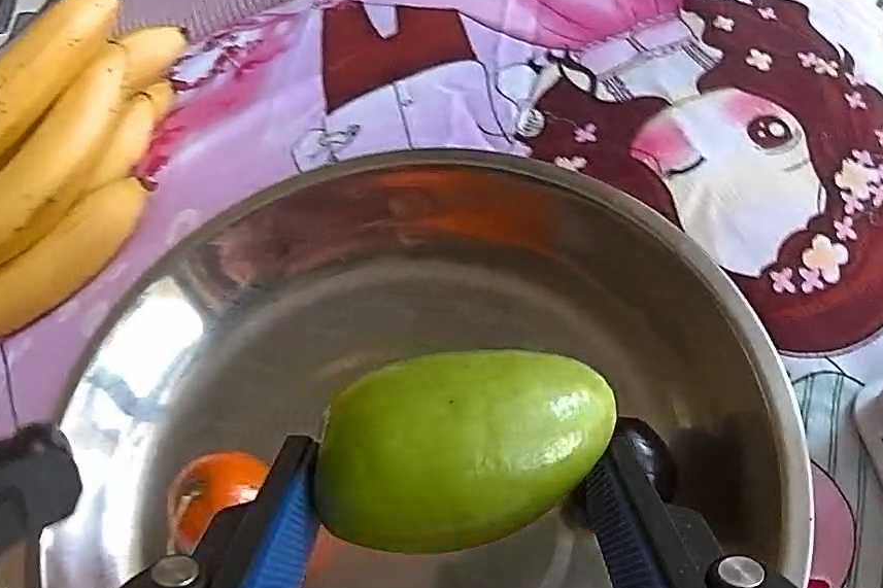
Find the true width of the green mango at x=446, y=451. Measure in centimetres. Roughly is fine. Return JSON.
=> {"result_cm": 4}
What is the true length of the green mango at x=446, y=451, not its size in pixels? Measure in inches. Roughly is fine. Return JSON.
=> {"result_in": 2}
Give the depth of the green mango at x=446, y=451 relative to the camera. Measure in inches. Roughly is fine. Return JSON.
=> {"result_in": 4}
